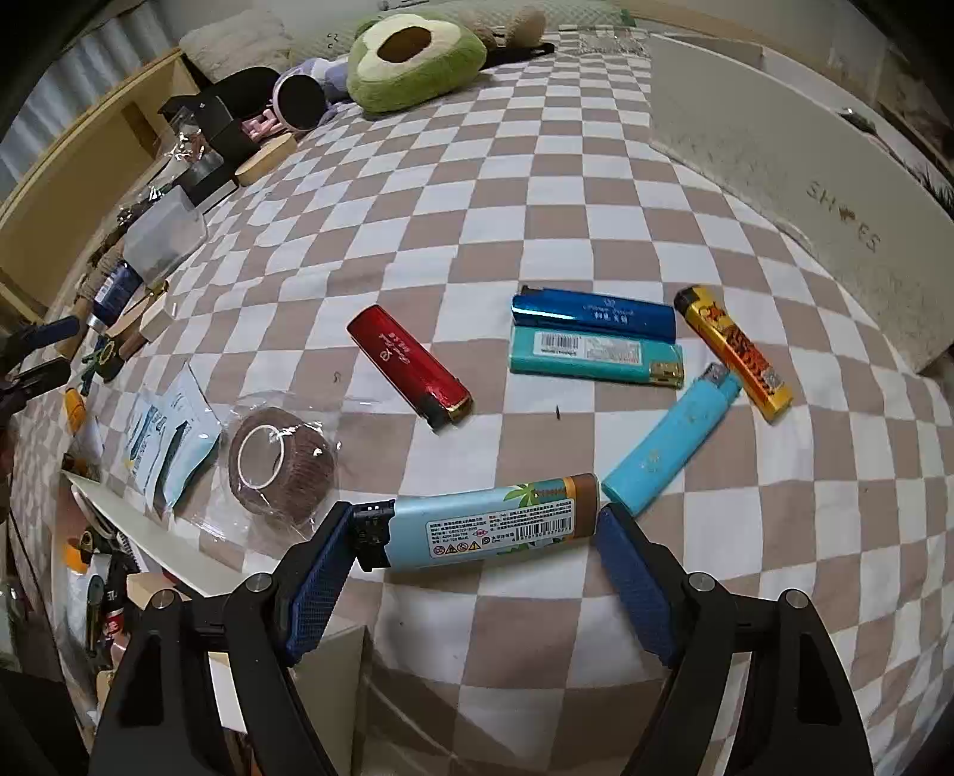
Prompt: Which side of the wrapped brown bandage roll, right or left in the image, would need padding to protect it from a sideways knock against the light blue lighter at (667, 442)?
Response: Right

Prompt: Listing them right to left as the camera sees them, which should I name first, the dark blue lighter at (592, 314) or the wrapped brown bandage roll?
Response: The dark blue lighter

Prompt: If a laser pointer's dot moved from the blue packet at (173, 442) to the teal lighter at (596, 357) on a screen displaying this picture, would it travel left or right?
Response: Right

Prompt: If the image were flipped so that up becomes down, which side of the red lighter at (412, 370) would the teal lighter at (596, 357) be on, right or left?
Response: Right

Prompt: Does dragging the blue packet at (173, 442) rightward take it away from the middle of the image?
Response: No

